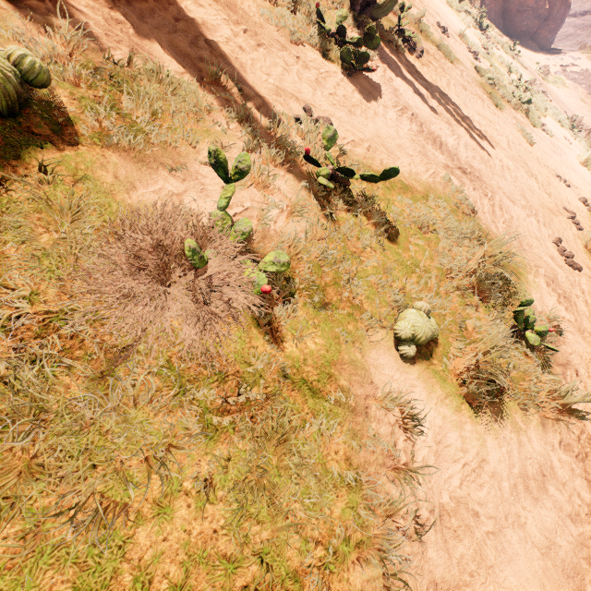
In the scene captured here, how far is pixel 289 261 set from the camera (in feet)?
6.03

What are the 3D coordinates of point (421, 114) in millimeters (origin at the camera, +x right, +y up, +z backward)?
(2159, 3109, -5062)

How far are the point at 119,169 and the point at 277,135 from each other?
1527 mm

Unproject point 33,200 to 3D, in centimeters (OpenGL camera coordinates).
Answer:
(-118, 43, -133)

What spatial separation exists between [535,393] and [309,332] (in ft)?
6.99

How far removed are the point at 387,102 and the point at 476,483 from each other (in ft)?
16.3

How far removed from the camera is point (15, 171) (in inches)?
57.1

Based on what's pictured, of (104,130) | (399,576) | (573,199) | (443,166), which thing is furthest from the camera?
(573,199)

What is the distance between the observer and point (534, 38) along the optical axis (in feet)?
70.4

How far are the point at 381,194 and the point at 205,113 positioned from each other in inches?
74.5

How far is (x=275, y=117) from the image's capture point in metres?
2.90

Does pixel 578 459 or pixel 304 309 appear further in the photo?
pixel 578 459

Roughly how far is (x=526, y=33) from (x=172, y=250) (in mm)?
31904

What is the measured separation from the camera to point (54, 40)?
1946mm

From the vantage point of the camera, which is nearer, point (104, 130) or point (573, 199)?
point (104, 130)

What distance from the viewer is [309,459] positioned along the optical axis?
153 cm

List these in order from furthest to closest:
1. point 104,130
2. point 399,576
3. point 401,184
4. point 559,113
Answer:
1. point 559,113
2. point 401,184
3. point 104,130
4. point 399,576

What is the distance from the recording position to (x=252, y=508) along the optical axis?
134 cm

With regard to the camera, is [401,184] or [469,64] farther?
[469,64]

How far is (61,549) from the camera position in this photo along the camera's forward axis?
102 cm

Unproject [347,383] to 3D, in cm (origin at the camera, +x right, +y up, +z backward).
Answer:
(33, -56, -189)

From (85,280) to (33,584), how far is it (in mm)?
1025

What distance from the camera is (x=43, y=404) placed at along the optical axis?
43.1 inches
